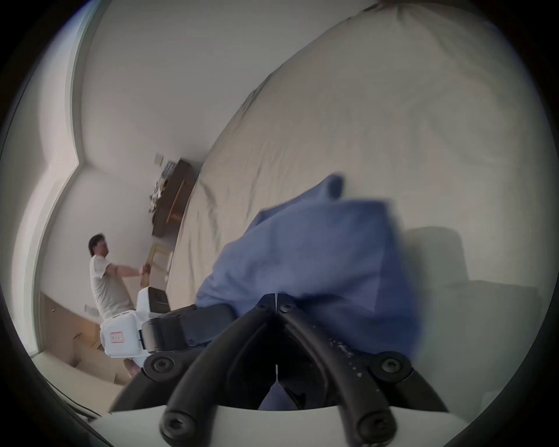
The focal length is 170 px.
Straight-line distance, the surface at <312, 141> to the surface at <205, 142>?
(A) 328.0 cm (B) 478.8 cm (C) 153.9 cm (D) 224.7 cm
C
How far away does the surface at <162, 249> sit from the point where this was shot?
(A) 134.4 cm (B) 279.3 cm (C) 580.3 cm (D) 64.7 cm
A
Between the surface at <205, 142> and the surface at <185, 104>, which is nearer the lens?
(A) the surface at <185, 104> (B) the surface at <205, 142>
A
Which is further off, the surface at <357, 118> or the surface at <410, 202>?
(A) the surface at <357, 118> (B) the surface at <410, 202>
A
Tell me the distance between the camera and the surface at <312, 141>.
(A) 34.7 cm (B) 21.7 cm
B
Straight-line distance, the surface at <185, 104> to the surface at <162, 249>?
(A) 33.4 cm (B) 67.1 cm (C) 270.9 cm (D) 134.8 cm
D
